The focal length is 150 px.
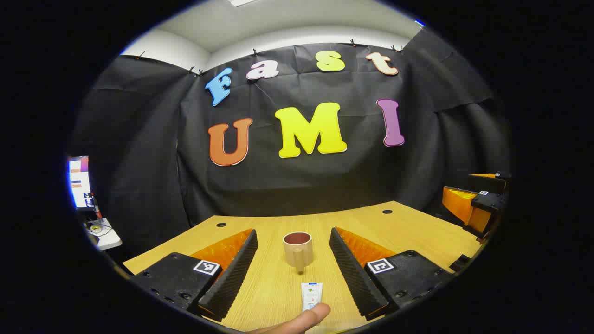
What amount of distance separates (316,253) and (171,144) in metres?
0.929

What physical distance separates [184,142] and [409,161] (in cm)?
128.9

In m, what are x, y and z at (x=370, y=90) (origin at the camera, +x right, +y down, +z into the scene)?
(0.436, -0.531, 0.671)

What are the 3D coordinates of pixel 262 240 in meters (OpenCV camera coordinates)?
(-0.117, 0.281, 0.461)

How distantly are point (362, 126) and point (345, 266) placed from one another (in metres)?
0.722

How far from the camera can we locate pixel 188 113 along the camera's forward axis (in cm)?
70.3

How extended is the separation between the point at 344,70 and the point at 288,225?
1014 millimetres

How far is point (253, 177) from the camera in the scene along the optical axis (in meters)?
0.711

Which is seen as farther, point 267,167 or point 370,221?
point 267,167

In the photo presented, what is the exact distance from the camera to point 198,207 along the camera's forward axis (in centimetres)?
70.7

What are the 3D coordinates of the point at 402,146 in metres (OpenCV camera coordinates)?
(0.585, -0.146, 0.649)

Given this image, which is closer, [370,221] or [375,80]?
[370,221]

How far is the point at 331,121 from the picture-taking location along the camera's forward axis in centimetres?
66.9

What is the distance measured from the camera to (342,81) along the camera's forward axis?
0.679m

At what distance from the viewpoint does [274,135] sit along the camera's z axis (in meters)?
0.708

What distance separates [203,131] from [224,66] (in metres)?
0.664

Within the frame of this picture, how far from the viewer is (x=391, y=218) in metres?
0.503

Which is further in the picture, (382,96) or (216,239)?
(382,96)

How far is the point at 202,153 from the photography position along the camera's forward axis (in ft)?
2.356

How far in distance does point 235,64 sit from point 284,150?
2.883 ft
